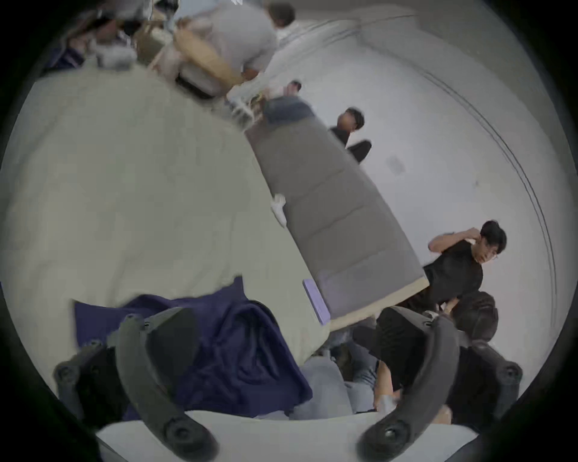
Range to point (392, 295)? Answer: 19.4 in
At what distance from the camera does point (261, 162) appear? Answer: 32.4 in
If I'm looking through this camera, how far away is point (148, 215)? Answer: 9.2 in
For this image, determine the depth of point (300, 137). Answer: 28.5 in
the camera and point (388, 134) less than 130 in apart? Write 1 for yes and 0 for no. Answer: 1
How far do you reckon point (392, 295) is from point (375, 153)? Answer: 74.2 in
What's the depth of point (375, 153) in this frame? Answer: 70.4 in
